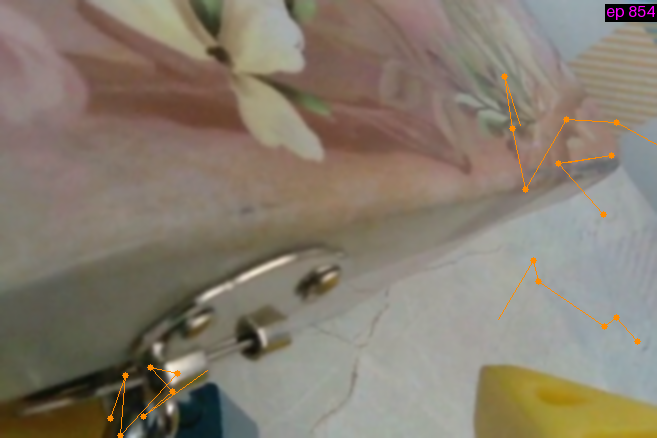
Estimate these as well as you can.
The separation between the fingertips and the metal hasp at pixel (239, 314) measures 2.6 centimeters.
